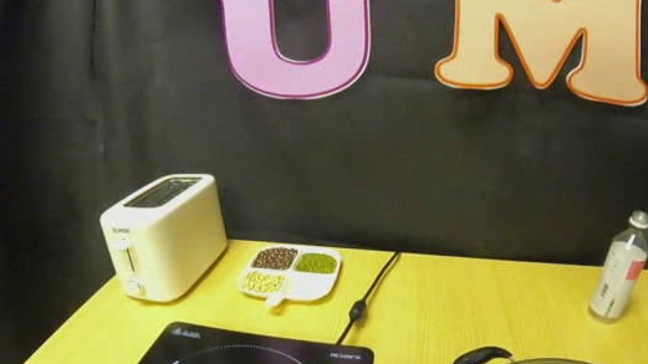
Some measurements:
Query: At what distance from the camera does the white toaster at (162,235) appear? Round it.
Result: Approximately 54 centimeters
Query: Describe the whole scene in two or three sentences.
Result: A light wooden table stands against a black backdrop with large pink and orange letters on it. A white toaster sits at the left, next to a white dish whose sections hold dark, green and yellowish beans or grains. A black cooktop with a cable is at the front, with a bottle at the right and part of a round pan or lid at the bottom edge.
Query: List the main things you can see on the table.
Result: Toaster, divided dish of beans, black cooktop, cable, bottle, part of a pan or lid
Query: Find how much deeper the small divided dish at (291,272) is than the bottle at (618,268) in this image. Round it.
Result: Approximately 20 centimeters
Query: Roughly how far is the spot at pixel (355,97) from the small divided dish at (291,272) in the actual scene? Round it.
Result: Approximately 34 centimeters
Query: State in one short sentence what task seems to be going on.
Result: It looks like a cooking or food preparation task, though no action is clearly under way.
Query: Give an estimate of the distance between the white toaster at (162,235) and the bottle at (618,268). Round it.
Result: Approximately 66 centimeters
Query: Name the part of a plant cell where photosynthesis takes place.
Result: The chloroplast
